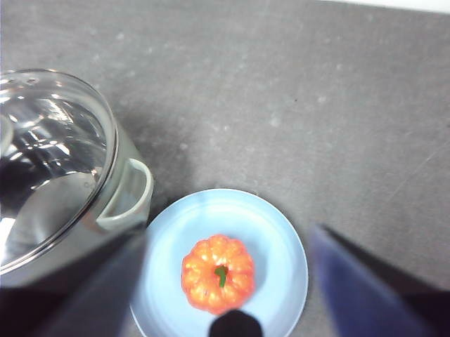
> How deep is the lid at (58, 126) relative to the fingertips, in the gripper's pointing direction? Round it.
It's 10 inches.
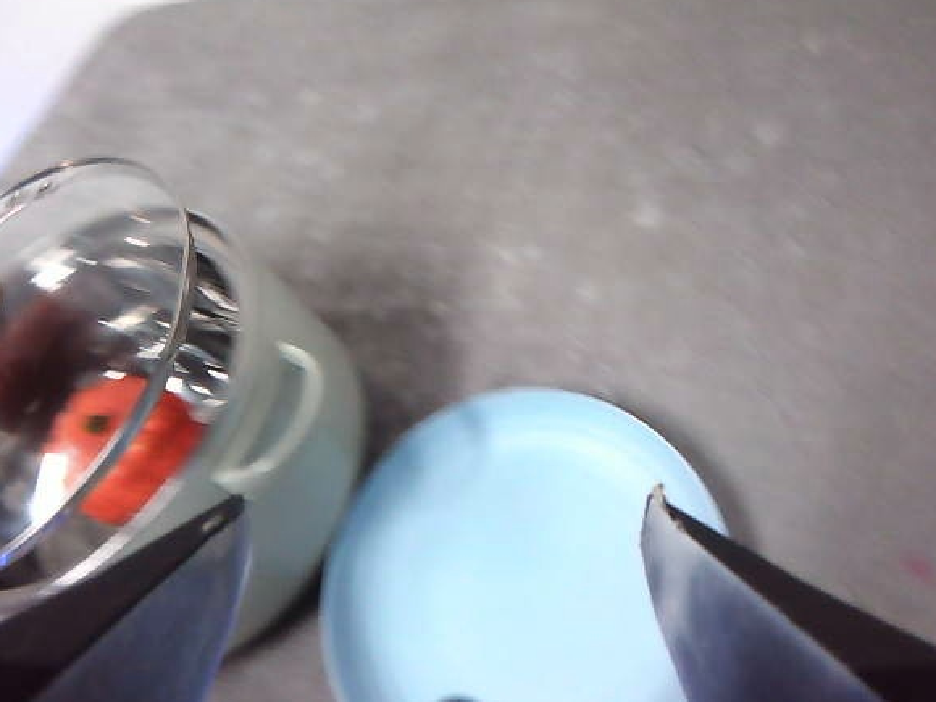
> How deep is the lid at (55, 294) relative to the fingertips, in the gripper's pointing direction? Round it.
It's 12 inches.
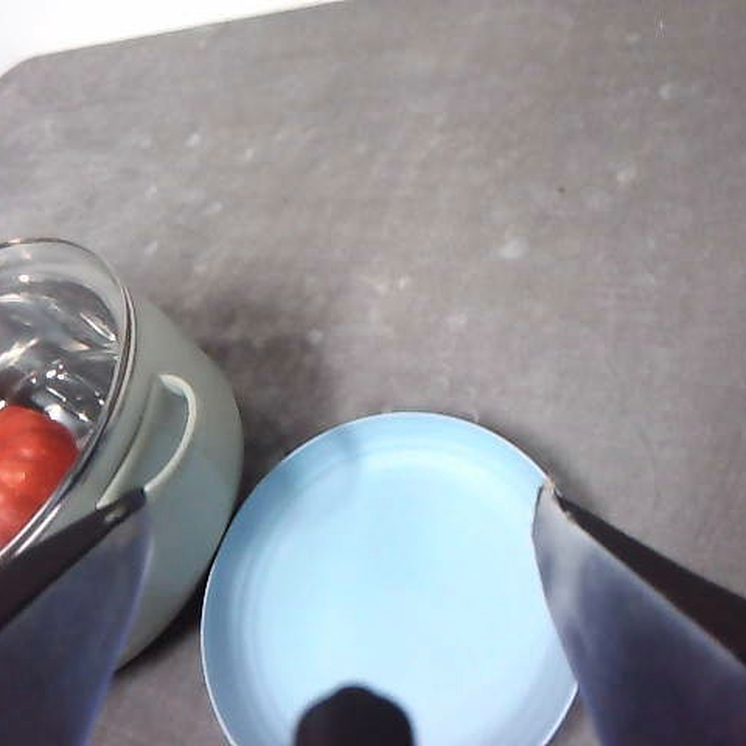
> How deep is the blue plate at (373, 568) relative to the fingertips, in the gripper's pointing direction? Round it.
It's 8 inches.
